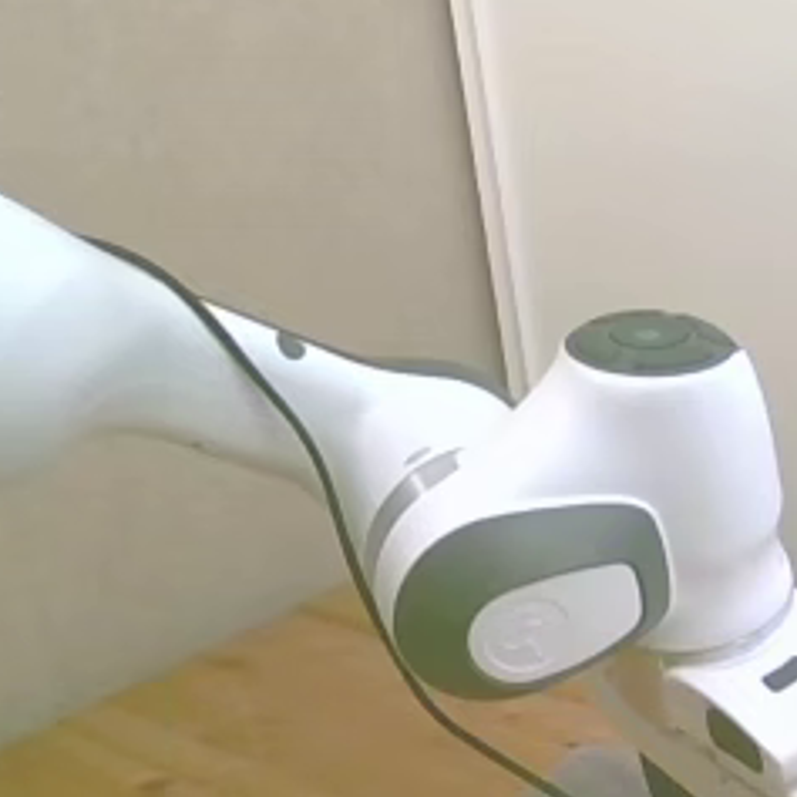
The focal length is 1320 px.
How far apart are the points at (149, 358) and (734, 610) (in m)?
0.25
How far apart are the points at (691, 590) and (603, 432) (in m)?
0.08
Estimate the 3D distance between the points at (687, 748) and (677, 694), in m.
0.08
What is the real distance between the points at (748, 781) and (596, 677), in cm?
11.8
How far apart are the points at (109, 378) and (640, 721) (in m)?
0.33
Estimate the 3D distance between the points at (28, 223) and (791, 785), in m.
0.35
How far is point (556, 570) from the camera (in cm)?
48.8
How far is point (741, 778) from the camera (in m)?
0.60
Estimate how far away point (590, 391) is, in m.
0.51
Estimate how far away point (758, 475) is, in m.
0.53
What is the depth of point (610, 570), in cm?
49.9
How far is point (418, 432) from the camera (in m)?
0.56
